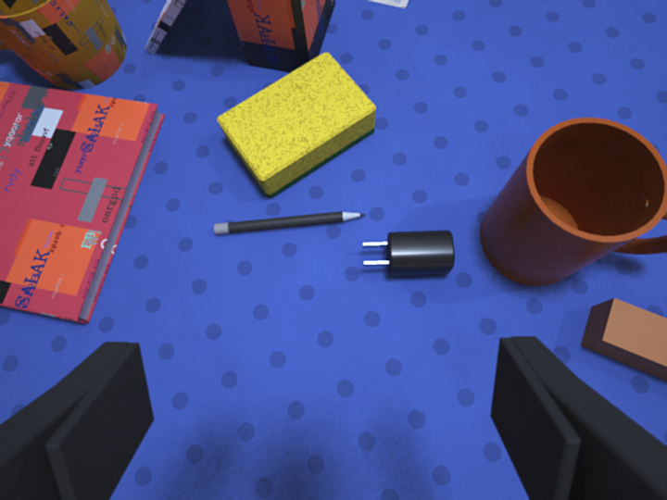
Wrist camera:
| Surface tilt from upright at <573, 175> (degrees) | 0 |
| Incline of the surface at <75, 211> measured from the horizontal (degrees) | 0 |
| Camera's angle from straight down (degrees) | 18 |
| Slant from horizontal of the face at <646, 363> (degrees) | 89 |
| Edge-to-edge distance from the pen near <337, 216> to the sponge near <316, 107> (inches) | 0.7 |
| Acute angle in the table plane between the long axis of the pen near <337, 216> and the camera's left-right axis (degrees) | 5 |
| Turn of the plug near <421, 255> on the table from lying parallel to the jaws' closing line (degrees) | 0 |
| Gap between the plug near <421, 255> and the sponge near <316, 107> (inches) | 2.8 |
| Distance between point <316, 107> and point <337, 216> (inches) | 3.0 |
